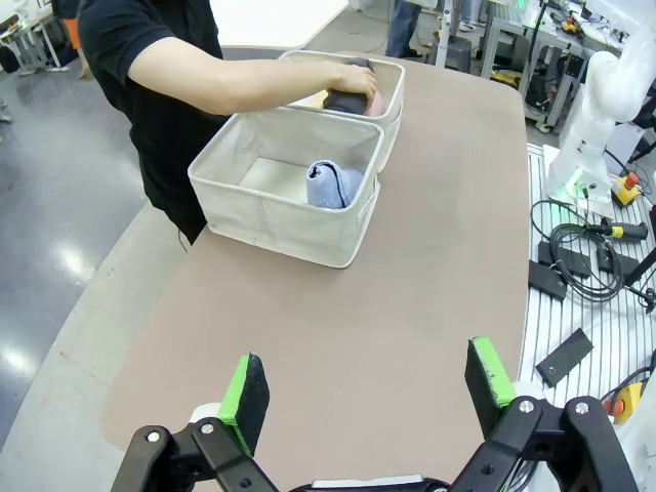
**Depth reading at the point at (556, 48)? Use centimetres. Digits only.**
201.0

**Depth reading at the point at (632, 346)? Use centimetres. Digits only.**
63.5

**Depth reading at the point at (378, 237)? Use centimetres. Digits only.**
65.0

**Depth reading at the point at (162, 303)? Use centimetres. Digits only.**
58.3

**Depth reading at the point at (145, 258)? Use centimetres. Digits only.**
168.3

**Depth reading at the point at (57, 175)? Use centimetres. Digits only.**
212.8

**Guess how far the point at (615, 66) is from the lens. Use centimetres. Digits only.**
58.6

